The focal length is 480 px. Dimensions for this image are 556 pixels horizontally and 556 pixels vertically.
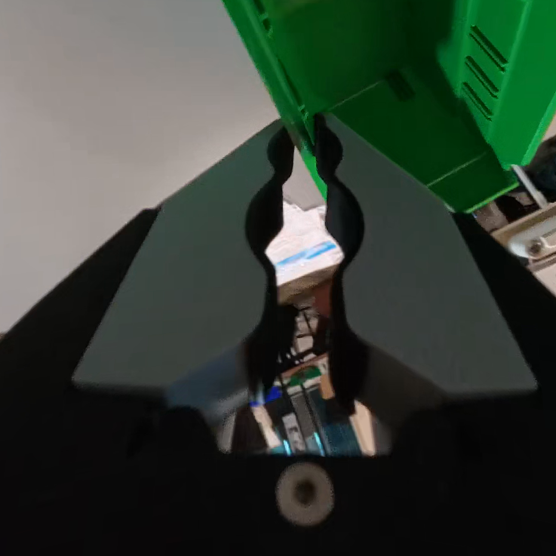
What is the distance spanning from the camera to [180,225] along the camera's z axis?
0.09 meters

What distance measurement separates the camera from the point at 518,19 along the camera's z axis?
13.1 centimetres

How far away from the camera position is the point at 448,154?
0.24 metres

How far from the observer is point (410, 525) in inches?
2.14

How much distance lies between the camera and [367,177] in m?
0.10

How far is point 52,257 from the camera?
40.7 cm

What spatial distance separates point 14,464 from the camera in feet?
0.21

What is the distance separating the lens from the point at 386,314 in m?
0.08

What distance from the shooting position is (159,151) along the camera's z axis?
31.0cm
